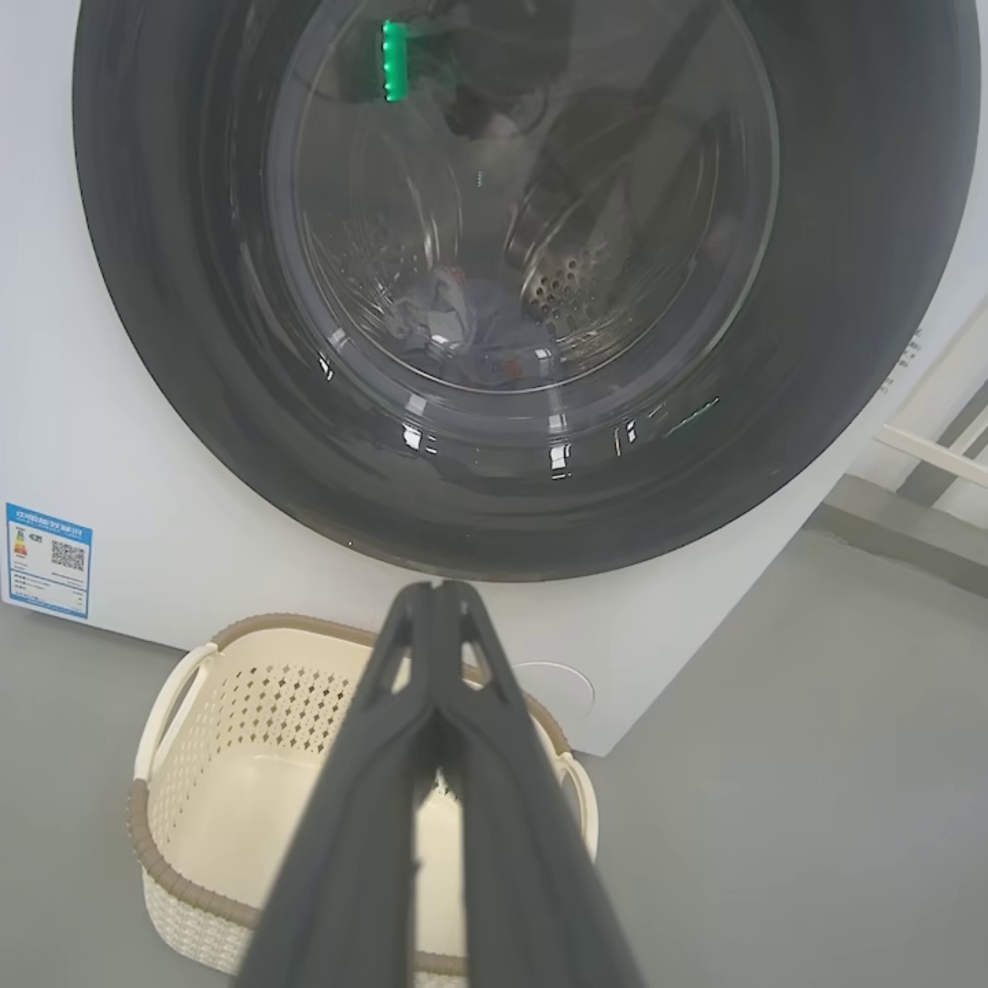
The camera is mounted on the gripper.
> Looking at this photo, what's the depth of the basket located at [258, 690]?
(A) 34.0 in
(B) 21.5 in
(B)
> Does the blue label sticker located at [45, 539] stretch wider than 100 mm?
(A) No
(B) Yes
(A)
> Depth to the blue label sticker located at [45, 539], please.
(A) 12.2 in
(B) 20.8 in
(B)
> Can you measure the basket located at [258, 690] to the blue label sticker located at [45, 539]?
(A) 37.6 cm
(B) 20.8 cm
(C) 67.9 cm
(B)
